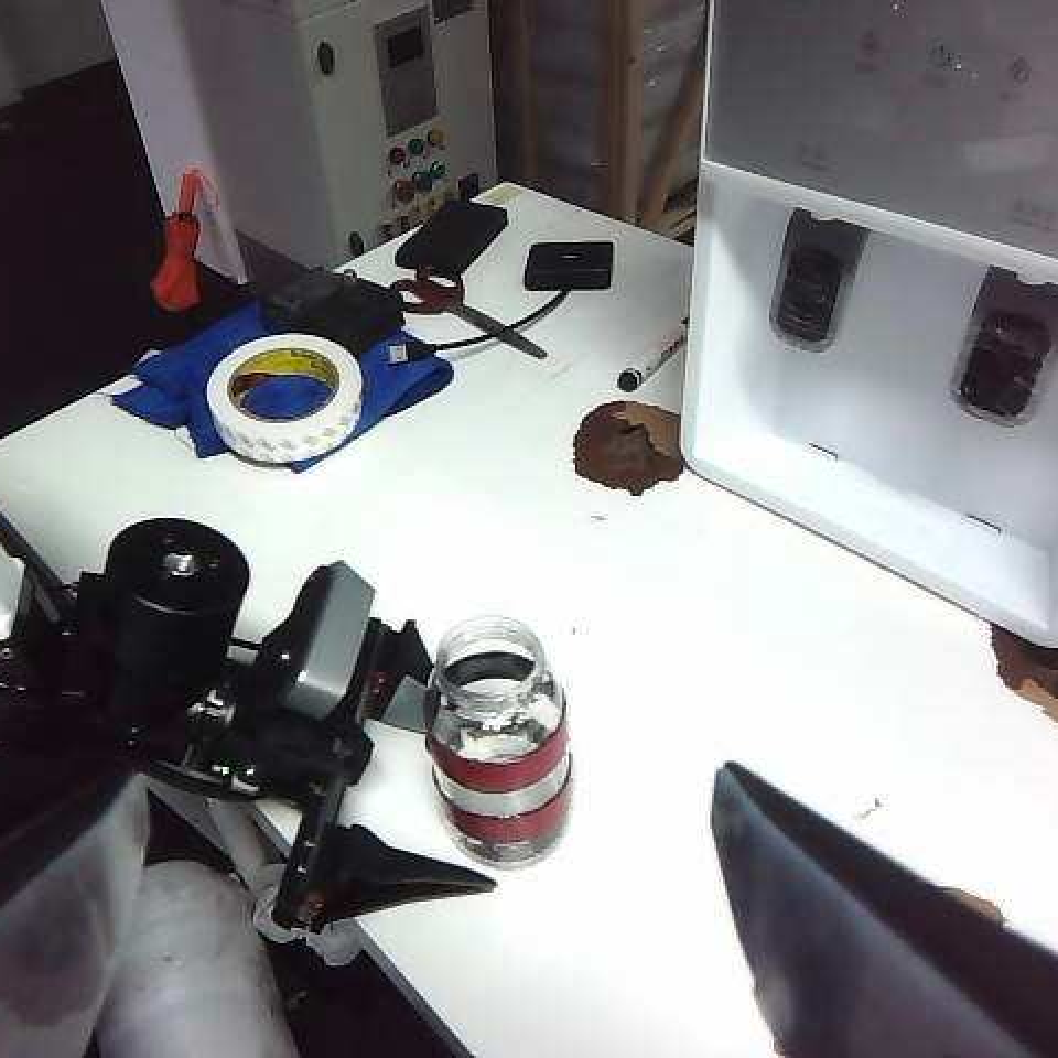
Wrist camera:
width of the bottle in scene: 59 millimeters
